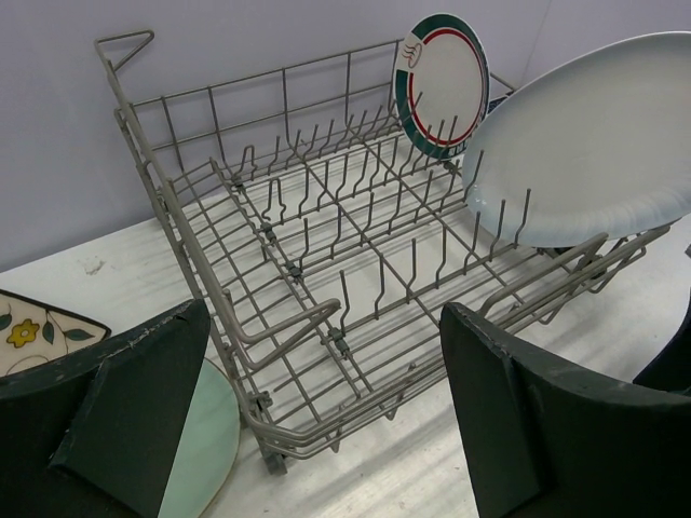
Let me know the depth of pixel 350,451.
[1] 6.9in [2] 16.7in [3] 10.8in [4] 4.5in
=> 2
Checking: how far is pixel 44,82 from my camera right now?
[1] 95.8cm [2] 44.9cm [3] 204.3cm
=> 2
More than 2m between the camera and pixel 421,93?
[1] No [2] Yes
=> 1
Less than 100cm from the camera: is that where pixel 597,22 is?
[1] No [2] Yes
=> 2
